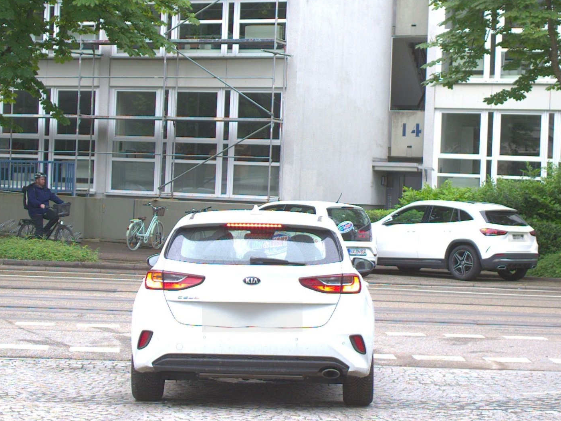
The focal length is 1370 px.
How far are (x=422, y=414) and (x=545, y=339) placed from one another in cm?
605

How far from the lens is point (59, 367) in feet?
42.0

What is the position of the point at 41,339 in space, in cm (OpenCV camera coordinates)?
(-253, 136, 1452)

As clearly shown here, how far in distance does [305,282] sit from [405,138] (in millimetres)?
33245

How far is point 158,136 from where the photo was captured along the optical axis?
3712 cm

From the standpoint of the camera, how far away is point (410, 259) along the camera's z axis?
28.5 metres

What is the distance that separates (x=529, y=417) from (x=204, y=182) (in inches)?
1075

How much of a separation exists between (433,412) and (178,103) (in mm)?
27094

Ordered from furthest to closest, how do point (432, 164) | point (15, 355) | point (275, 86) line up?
1. point (432, 164)
2. point (275, 86)
3. point (15, 355)

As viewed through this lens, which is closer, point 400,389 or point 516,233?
point 400,389

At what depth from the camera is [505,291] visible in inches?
966

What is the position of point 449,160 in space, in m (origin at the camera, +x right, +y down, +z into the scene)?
(5.05, -1.48, 41.29)

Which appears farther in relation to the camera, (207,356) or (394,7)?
(394,7)

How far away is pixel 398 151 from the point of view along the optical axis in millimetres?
42501

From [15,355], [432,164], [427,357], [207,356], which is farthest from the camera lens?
[432,164]

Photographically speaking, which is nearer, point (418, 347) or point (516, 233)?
point (418, 347)

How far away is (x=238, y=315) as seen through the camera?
9.70 metres

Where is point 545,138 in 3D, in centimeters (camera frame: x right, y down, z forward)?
(871, -235, 4532)

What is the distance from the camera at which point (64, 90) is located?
125 ft

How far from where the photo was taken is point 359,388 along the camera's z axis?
394 inches

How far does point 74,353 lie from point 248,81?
900 inches

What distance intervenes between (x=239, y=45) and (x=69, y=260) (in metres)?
12.1

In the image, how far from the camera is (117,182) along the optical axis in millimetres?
37577
